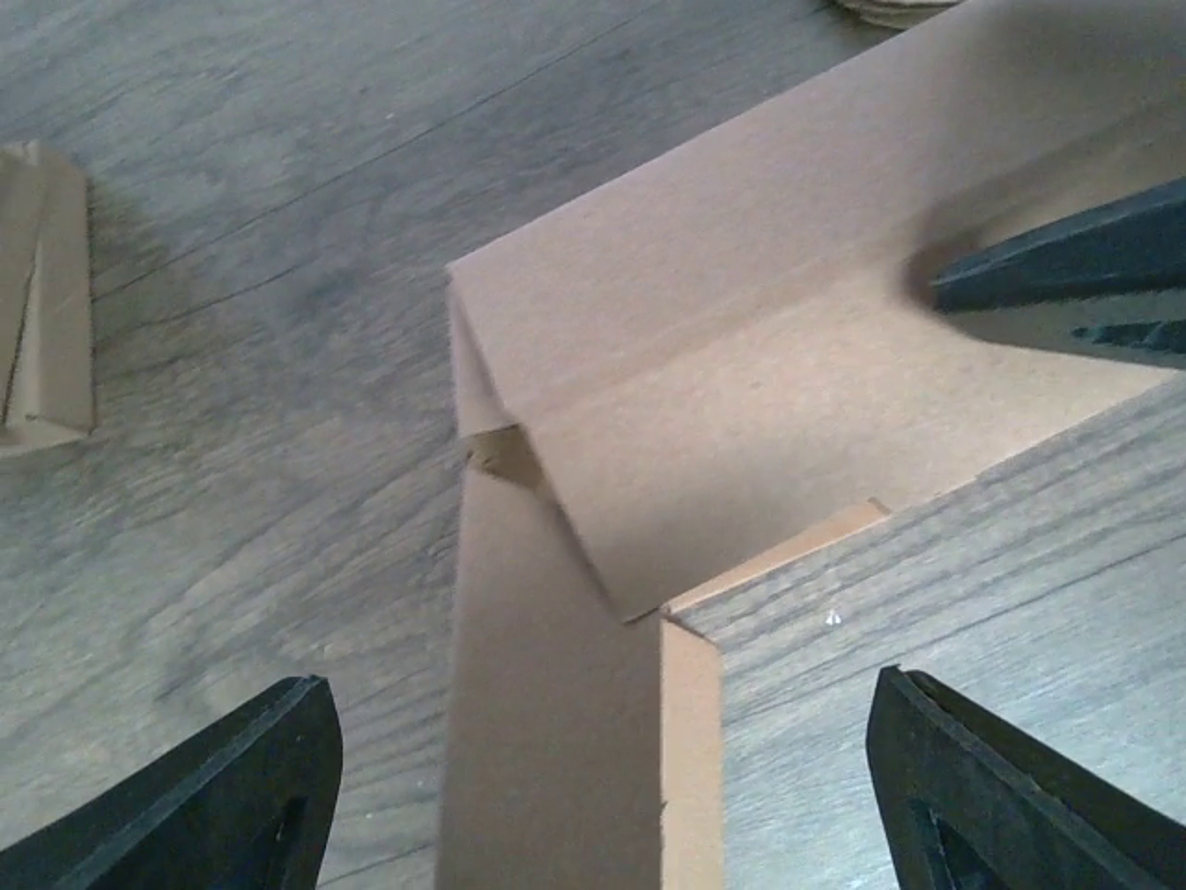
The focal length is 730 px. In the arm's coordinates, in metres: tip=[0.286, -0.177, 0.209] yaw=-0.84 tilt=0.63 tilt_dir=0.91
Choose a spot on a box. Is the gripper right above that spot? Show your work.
Box: pixel (47, 399)
Spot straight below the gripper: (605, 716)
Error right in the picture ≈ -0.264 m
Error up in the picture ≈ 0.098 m
Picture right, in the arm's axes = (cos(yaw), sin(yaw)) = (cos(-0.84), sin(-0.84)) = (0.667, -0.745)
Picture up, in the arm's axes = (-sin(yaw), cos(yaw)) = (0.745, 0.667)
Move = error right × picture right + error up × picture up = -0.264 × (0.667, -0.745) + 0.098 × (0.745, 0.667) = (-0.103, 0.262) m
Goal = tip + move = (0.286, -0.177) + (-0.103, 0.262) = (0.183, 0.085) m
Distance to move = √((-0.103)² + 0.262²) = 0.282 m
Lined up (within 0.02 m)? 0.282 ≥ 0.02, so no
